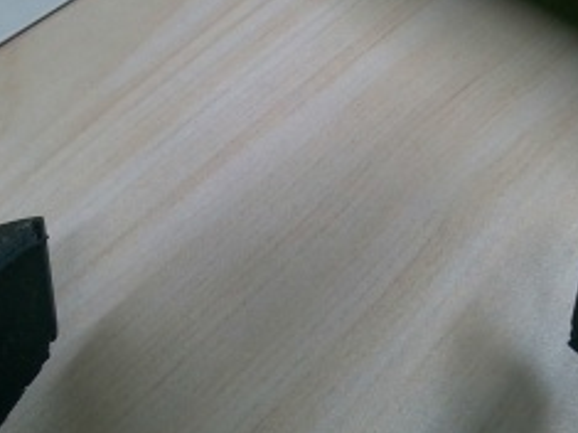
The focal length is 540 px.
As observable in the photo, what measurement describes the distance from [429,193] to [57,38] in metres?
0.102

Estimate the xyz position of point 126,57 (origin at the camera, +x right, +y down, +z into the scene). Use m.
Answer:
(-0.042, -0.041, 0.134)

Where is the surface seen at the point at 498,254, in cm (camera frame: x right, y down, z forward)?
(4.5, 0.8, 11.7)

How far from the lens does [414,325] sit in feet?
0.357

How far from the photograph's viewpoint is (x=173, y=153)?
0.123 m

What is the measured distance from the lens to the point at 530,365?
0.107 metres

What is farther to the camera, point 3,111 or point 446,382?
point 3,111

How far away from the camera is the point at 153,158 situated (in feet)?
0.399

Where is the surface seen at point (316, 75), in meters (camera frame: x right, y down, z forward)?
(0.007, -0.036, 0.135)

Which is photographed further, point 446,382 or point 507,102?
point 507,102

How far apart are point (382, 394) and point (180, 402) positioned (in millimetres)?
38

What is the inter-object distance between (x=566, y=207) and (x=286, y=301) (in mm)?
67

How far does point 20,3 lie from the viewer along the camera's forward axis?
13.8cm

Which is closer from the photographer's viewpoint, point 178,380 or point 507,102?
point 178,380

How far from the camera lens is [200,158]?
12.2 cm

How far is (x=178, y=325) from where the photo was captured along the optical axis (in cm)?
10.6

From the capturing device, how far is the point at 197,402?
0.100m

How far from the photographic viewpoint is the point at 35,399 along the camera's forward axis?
0.320 feet

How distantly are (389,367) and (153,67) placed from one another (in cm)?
9.0

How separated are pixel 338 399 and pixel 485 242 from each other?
47 millimetres

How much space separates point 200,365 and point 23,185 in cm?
5.7
